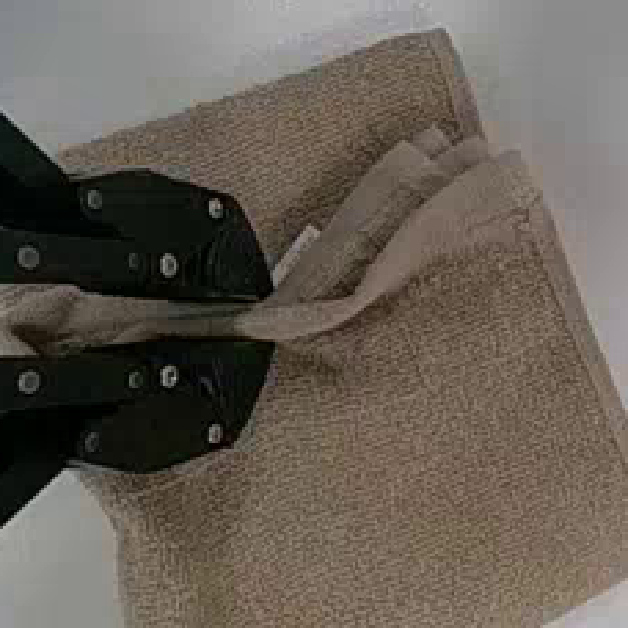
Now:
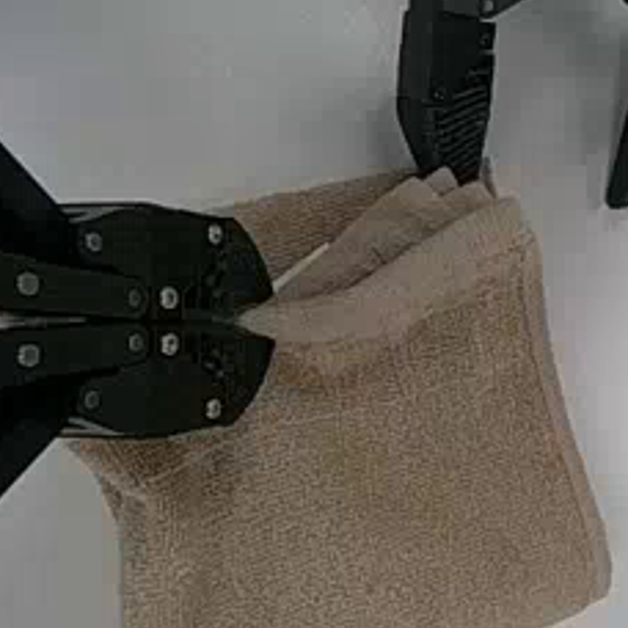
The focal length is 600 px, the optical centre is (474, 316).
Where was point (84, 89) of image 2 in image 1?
out of view
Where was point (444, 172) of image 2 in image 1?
moved
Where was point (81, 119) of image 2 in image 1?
out of view
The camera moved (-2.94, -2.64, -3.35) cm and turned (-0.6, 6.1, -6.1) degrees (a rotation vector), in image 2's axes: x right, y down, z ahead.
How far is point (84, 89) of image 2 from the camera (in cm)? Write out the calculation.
Match in image 1: out of view, so can't triangulate
Depth by eye ≈ 21.5 cm
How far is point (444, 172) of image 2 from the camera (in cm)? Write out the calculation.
Match in image 1: it moved, so can't triangulate
Depth by eye ≈ 23.4 cm
